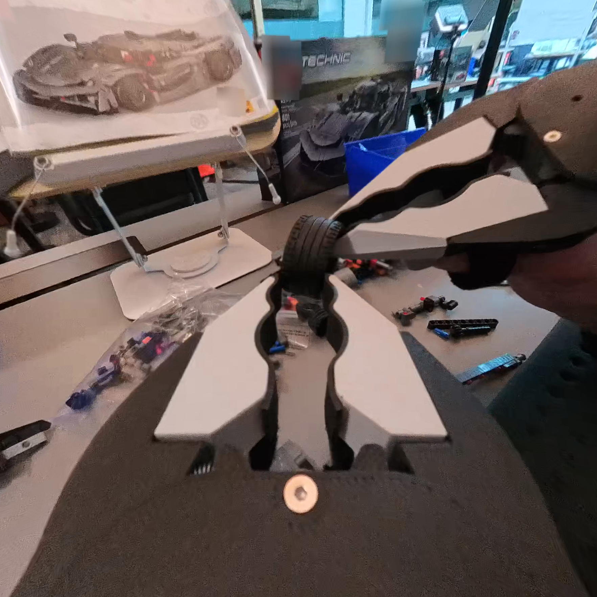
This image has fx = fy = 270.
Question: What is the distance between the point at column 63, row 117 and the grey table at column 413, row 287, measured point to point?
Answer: 41.7 centimeters.

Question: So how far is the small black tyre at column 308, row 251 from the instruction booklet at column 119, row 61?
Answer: 33.9 centimeters.

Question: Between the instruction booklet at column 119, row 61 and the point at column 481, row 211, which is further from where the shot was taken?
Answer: The instruction booklet at column 119, row 61.

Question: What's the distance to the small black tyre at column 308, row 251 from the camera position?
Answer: 13.4 centimeters.

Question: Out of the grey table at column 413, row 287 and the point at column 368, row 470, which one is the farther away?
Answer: The grey table at column 413, row 287.

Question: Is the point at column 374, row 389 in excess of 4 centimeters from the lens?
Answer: Yes.

